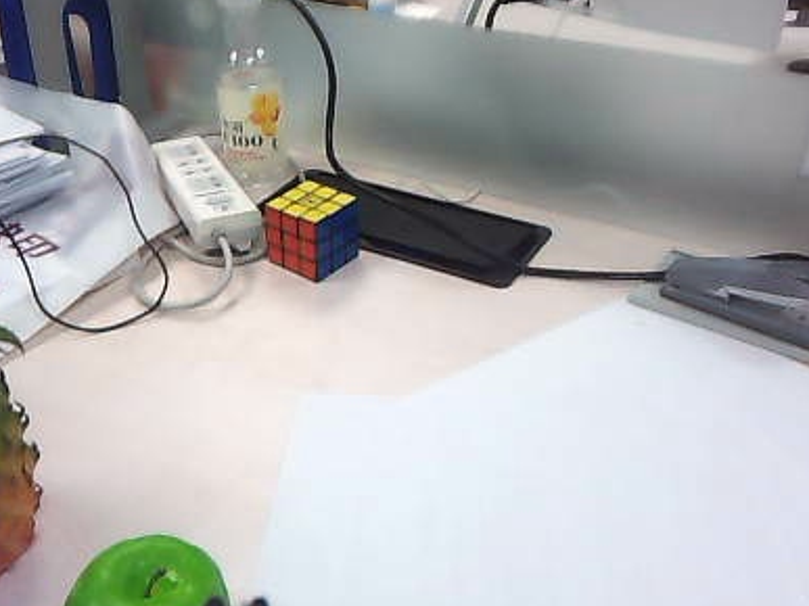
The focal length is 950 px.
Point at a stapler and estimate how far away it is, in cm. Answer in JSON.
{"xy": [774, 297], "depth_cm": 70.3}
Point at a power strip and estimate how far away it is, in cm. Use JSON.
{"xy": [212, 203], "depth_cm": 83.1}
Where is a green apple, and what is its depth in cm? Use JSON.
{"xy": [132, 604], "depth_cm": 44.0}
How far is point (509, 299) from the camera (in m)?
0.76
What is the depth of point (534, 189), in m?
0.90
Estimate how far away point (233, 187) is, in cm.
85.9
